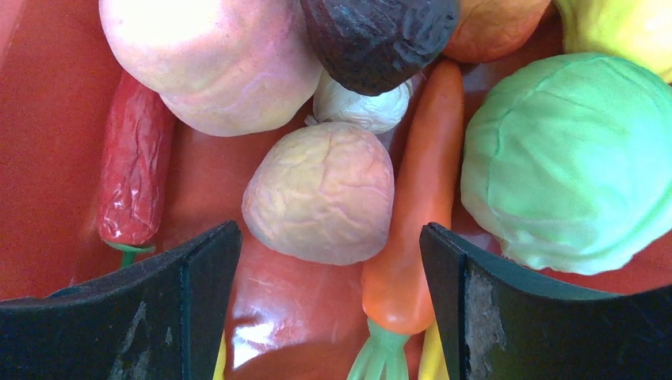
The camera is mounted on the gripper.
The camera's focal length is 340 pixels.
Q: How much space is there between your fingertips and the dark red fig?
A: 8.1 cm.
